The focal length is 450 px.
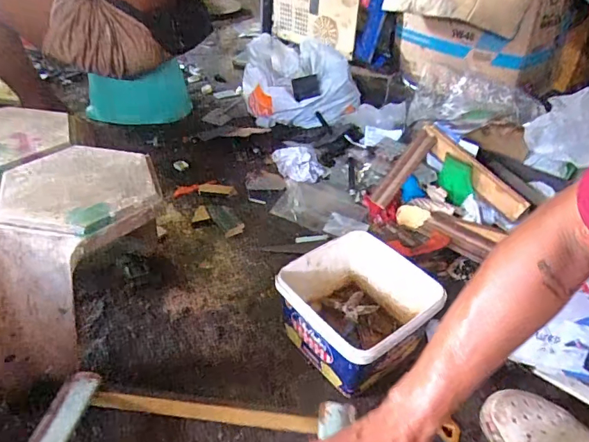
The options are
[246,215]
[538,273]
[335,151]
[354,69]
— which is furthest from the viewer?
[354,69]

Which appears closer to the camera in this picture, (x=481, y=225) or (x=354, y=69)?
(x=481, y=225)

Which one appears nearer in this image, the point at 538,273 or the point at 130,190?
the point at 538,273

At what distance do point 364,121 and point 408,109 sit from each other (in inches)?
4.52

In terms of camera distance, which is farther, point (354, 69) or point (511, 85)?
point (354, 69)

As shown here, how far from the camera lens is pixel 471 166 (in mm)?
857

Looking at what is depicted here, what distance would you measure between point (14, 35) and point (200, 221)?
2.197 ft

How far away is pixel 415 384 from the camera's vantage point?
1.476 feet

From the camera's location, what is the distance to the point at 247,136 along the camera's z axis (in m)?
1.264

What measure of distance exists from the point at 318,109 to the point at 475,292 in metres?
0.907

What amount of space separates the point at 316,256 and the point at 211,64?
1373mm

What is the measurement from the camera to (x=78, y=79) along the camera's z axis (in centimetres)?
141.9

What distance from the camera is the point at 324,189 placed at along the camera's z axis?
1.031m

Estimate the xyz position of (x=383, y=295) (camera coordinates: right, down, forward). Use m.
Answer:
(0.151, 0.125, 0.755)

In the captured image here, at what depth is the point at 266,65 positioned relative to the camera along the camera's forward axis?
1173 mm

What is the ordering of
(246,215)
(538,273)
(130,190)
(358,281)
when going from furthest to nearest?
(246,215) > (358,281) > (130,190) > (538,273)

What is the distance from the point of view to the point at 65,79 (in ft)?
4.587

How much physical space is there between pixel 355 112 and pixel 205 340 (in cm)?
76.7

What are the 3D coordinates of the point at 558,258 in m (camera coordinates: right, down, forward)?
(0.236, 0.034, 0.398)

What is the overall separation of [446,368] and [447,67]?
0.850 m

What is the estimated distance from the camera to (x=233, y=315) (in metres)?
0.754

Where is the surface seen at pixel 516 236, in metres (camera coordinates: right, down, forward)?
(0.213, 0.015, 0.429)

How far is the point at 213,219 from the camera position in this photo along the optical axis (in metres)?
0.973
